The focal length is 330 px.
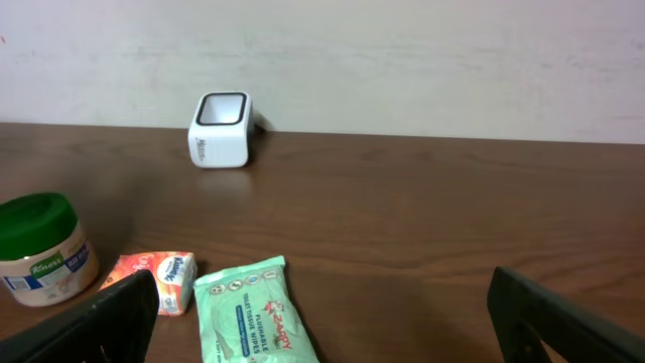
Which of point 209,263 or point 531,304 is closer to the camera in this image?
point 531,304

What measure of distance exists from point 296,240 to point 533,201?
30.9 centimetres

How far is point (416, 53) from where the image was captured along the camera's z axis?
1.719 feet

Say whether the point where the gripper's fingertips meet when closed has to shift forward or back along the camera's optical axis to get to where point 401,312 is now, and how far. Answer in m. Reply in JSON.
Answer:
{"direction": "forward", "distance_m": 0.189}

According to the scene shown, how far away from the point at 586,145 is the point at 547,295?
2.074 ft

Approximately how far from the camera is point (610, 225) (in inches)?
14.80

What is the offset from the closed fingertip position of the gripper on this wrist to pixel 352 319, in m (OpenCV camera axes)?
(0.028, 0.084, 0.184)

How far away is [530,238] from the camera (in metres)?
0.360

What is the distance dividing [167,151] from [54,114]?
1.041 ft

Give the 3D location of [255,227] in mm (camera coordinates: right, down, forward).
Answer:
(-75, 56, 385)

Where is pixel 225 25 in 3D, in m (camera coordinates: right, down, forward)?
(-0.157, -0.257, 0.542)

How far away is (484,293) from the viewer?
0.297m

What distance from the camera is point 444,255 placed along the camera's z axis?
1.118ft

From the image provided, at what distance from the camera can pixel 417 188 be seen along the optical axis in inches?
17.78

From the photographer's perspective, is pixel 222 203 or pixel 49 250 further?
pixel 222 203

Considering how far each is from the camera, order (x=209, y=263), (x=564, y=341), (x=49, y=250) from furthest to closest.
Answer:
(x=209, y=263) → (x=49, y=250) → (x=564, y=341)

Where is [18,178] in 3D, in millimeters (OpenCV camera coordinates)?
(-455, -2, 490)

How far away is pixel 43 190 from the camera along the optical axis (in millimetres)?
463

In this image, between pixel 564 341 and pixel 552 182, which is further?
pixel 552 182

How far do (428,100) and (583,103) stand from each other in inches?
9.66

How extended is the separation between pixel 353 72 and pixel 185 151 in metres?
0.316

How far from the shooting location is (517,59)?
509 mm

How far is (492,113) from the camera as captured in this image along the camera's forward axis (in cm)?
55.6

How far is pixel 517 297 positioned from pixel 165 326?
0.922 ft

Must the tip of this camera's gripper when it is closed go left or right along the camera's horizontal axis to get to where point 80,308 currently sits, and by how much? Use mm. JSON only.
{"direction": "left", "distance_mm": 53}

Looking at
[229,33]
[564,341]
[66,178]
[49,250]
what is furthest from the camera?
[229,33]

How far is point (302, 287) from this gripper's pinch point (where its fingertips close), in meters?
0.224
